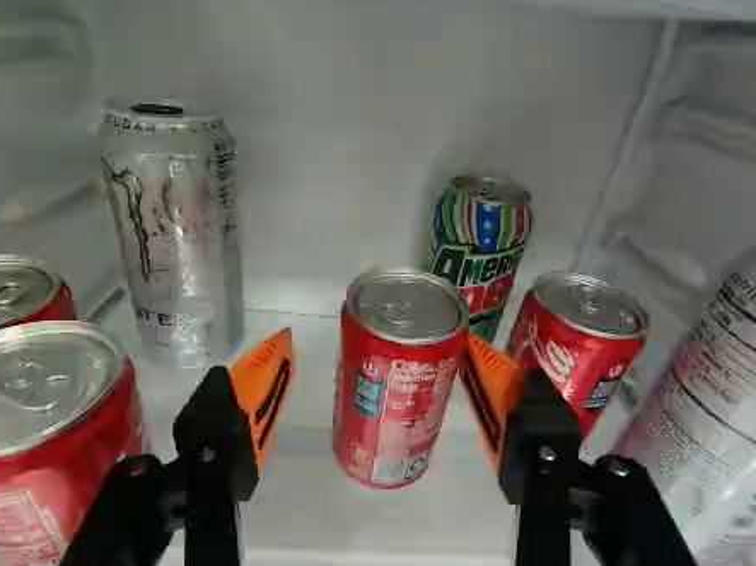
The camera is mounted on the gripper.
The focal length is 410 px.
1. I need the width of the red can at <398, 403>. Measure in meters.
0.052 m.
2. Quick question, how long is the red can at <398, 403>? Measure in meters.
0.110 m.
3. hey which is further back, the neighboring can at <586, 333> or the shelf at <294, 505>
The shelf.
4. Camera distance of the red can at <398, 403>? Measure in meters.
0.174 m.
